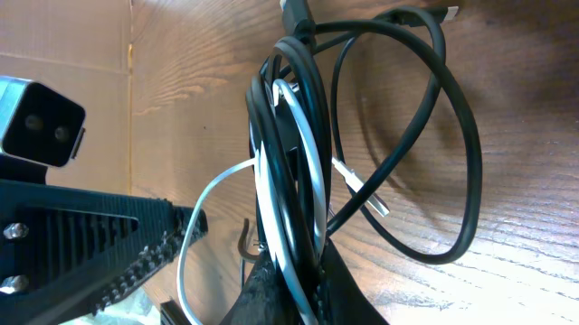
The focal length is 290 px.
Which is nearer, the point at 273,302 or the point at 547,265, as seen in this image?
the point at 273,302

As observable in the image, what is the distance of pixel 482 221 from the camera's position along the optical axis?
0.516ft

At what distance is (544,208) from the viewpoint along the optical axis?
5.41 inches

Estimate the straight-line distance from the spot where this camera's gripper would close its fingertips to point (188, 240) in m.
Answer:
0.087

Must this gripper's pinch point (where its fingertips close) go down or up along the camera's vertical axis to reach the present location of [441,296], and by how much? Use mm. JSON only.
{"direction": "down", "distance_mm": 46}

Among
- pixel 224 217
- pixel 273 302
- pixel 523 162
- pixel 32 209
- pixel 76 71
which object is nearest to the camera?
pixel 273 302

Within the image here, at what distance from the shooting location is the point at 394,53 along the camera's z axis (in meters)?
0.196

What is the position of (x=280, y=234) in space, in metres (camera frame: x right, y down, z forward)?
(-0.002, 0.019, 0.075)

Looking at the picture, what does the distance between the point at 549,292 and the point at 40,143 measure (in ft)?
0.888

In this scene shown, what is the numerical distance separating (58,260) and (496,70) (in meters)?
0.227

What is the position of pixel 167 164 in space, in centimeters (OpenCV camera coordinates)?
(-23.6, 0.7, 58.2)

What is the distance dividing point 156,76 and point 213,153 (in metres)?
0.347

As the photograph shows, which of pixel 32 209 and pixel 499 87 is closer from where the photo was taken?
pixel 32 209

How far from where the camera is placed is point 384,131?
203 mm

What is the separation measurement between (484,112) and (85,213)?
20.4 cm

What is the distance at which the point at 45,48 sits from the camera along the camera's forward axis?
718 millimetres

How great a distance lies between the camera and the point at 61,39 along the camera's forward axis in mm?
736

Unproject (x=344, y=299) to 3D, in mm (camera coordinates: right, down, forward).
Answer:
(12, 28, 60)

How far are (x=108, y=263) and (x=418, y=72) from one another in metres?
0.200

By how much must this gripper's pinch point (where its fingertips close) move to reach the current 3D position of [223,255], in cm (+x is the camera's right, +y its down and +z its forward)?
(-8.5, 9.3, 30.3)

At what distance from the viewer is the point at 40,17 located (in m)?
0.710

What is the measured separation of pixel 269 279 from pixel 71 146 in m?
0.172

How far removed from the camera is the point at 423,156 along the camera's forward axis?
0.182 metres

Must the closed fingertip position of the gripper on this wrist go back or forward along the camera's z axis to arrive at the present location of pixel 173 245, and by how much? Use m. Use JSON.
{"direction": "forward", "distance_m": 0.054}

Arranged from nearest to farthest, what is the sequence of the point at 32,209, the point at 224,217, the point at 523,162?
the point at 32,209
the point at 523,162
the point at 224,217

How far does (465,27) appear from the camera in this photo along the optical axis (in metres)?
0.163
